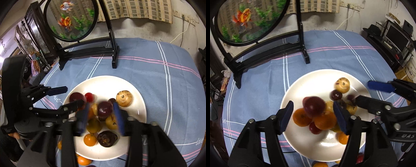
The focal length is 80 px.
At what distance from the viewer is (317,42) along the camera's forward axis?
35.7 cm

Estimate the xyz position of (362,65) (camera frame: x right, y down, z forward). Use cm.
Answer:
(20.6, -6.6, 27.6)

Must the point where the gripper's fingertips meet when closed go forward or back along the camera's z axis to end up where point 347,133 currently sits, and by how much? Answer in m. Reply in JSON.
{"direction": "back", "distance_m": 0.070}

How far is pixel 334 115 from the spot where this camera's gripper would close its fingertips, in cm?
5.5

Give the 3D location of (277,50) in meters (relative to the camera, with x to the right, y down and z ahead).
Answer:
(-0.145, -0.124, 0.283)

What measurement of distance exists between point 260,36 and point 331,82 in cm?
29.0

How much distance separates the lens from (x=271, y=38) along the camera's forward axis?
0.744ft

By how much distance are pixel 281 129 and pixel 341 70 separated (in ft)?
0.86

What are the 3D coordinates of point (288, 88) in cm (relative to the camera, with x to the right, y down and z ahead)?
(-7.9, 2.2, 24.2)

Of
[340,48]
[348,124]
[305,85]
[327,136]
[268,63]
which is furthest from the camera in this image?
[340,48]

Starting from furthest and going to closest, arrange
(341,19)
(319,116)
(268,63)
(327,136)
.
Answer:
(341,19) > (268,63) > (327,136) > (319,116)

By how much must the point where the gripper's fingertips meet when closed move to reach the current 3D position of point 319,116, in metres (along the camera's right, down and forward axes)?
(0.012, 0.031, 0.009)

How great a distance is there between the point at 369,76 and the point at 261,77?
41.8 centimetres

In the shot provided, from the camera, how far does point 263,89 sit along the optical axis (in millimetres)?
234

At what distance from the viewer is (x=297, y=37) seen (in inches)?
15.61

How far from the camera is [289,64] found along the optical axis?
0.972 ft

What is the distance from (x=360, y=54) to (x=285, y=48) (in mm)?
334

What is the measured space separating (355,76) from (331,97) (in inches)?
5.09

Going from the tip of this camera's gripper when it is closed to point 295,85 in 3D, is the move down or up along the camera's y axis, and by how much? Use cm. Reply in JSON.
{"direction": "up", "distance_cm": 2.4}

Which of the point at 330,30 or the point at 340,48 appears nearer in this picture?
the point at 340,48

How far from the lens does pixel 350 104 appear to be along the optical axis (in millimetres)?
175

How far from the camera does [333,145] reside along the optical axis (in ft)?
0.49

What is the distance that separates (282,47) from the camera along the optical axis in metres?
0.28

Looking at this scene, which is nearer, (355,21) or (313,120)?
(313,120)

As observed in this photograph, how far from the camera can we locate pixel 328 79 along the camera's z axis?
0.23 m

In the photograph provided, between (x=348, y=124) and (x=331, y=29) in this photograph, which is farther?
(x=331, y=29)

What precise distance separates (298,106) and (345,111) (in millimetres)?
141
